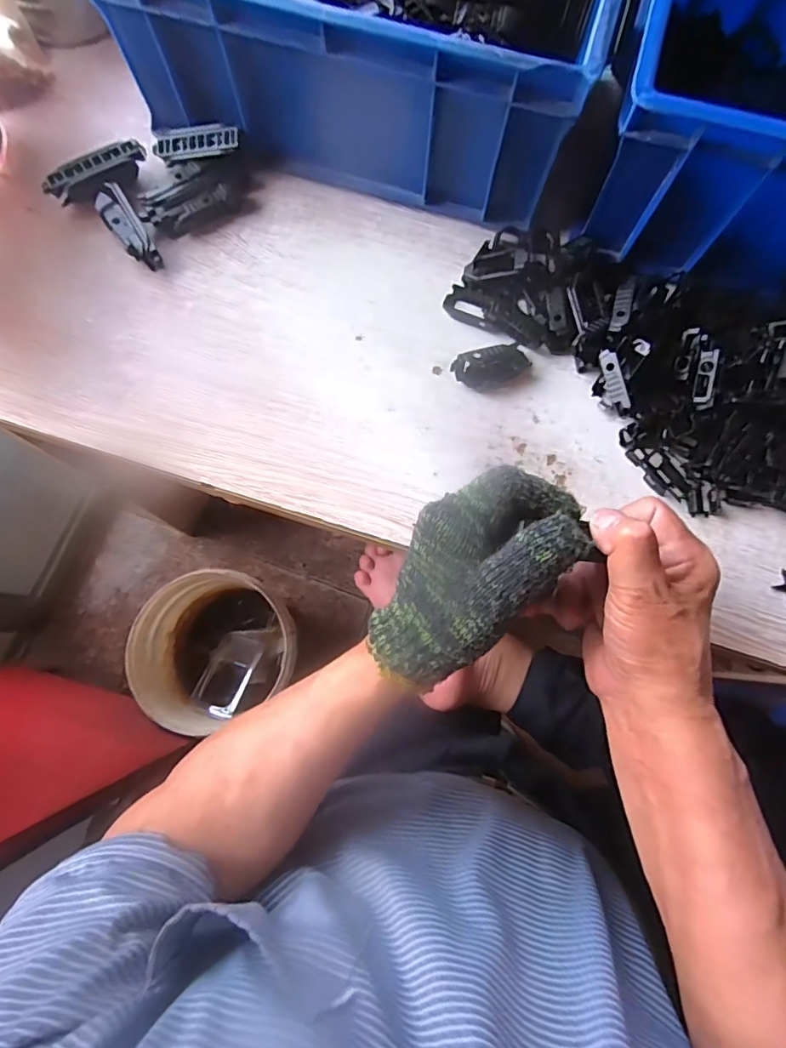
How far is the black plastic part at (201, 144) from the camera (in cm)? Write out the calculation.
Endpoints: (152, 150), (239, 134)
True span ≈ 6.9 cm
Span in the image = sqrt((239 - 152)^2 + (150 - 134)^2) = 88 px
Focal length ≈ 510 px
Depth = focal length * true span / span in the image = 510 * 6.9 / 88 = 40.0 cm
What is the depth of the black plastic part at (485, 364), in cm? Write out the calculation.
Endpoints: (454, 377), (530, 361)
True span ≈ 5.8 cm
Span in the image = sqrt((530 - 454)^2 + (377 - 361)^2) = 78 px
Depth = focal length * true span / span in the image = 510 * 5.8 / 78 = 37.9 cm
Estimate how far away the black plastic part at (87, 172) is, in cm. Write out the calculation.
Endpoints: (43, 192), (146, 153)
True span ≈ 8.6 cm
Span in the image = sqrt((146 - 43)^2 + (192 - 153)^2) = 110 px
Depth = focal length * true span / span in the image = 510 * 8.6 / 110 = 39.9 cm
